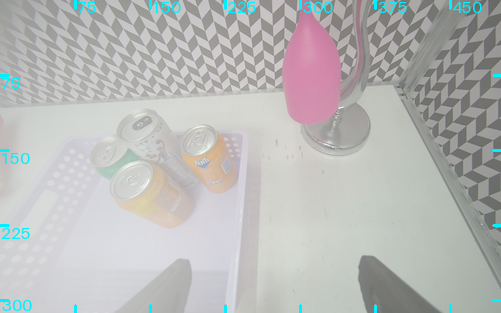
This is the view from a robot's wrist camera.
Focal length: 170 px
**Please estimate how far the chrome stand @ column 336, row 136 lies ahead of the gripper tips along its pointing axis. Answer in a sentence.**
Depth-wise, along the approach, the chrome stand @ column 336, row 136 lies in front of the fingers by 28.8 centimetres.

